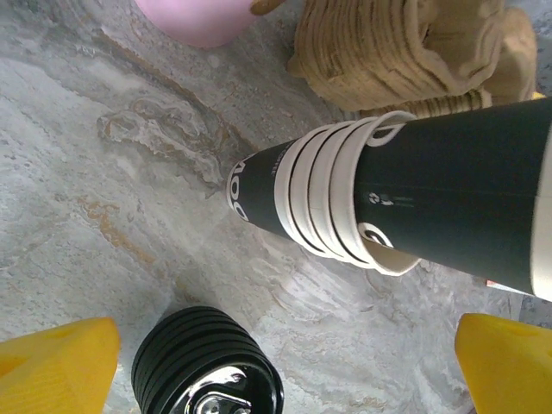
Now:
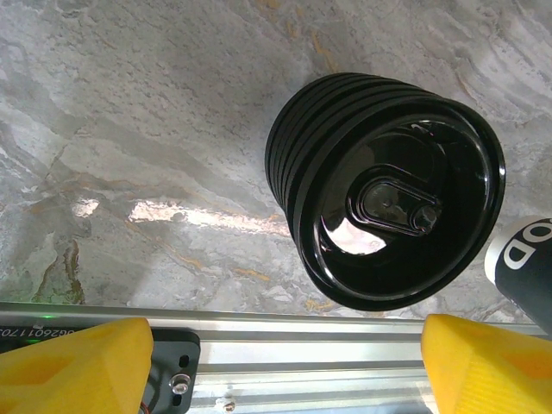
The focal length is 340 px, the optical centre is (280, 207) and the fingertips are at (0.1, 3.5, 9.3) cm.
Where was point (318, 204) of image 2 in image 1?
out of view
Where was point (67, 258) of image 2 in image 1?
out of view
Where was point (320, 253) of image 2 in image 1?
out of view
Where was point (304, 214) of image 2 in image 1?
out of view
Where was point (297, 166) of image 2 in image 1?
[154, 393]
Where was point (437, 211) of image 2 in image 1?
[247, 411]
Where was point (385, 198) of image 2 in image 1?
[212, 407]
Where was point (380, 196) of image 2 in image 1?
[209, 406]
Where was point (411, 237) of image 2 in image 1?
out of view
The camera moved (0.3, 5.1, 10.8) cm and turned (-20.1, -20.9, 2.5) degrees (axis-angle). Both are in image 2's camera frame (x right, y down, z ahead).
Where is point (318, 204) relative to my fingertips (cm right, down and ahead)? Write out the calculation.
Same point in image 1: out of view, so can't triangulate
Estimated depth: about 12.2 cm
Right of the camera = (x - centre x) * depth / focal length = (318 - 280) * 12.2 / 340 = 1.4 cm
Down from the camera = (y - centre y) * depth / focal length = (204 - 207) * 12.2 / 340 = -0.1 cm
From the fingertips = (right, down, depth) - fingertips = (1.4, -0.1, 12.2) - (0.1, 3.5, 9.3) = (1.3, -3.6, 2.9) cm
Between the fingers? no
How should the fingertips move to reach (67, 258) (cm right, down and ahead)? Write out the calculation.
Same point in image 1: out of view, so can't triangulate
Estimated depth: about 19.2 cm
Right of the camera: about -12.2 cm
Down from the camera: about 2.9 cm
From the fingertips = (right, down, depth) - fingertips = (-12.2, 2.9, 19.2) - (0.1, 3.5, 9.3) = (-12.3, -0.6, 9.9) cm
Between the fingers? no
